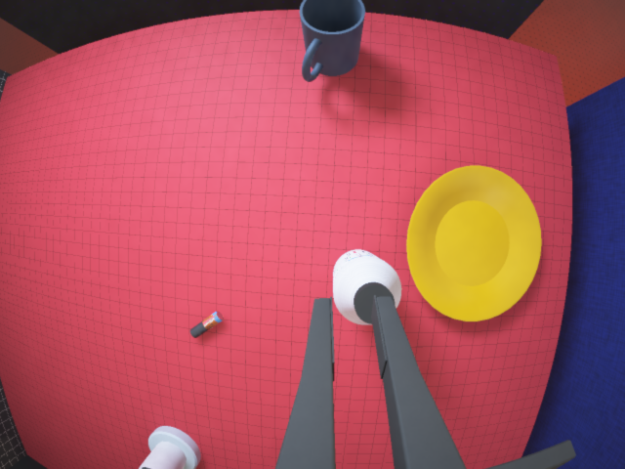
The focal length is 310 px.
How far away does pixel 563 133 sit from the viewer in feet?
1.147

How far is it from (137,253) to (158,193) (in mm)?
90

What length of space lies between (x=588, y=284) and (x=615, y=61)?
177.3 centimetres

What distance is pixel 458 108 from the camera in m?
0.362

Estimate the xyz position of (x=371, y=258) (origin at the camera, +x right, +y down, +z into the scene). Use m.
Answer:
(0.051, 0.021, 0.266)

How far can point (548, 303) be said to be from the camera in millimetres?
357

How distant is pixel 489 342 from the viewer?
0.364 meters

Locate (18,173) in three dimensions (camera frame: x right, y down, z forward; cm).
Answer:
(-58.4, -11.9, 41.3)

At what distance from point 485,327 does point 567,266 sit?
16.7 cm

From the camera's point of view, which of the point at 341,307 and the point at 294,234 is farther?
the point at 294,234

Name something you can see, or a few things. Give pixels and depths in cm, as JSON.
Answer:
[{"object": "plate", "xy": [474, 243], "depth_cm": 36.0}, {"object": "mug", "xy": [331, 45], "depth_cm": 29.6}, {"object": "battery", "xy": [206, 324], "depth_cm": 37.4}, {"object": "bottle", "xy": [359, 277], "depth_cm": 24.7}]

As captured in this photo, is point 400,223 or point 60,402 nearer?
point 400,223

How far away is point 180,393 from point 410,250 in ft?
1.255

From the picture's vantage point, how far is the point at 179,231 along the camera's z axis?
1.275ft

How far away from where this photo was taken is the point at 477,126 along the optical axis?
14.19 inches

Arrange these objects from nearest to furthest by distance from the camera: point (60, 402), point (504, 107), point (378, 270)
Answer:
point (378, 270) < point (504, 107) < point (60, 402)

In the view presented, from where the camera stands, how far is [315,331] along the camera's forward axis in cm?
9.5

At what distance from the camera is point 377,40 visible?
36.7 centimetres
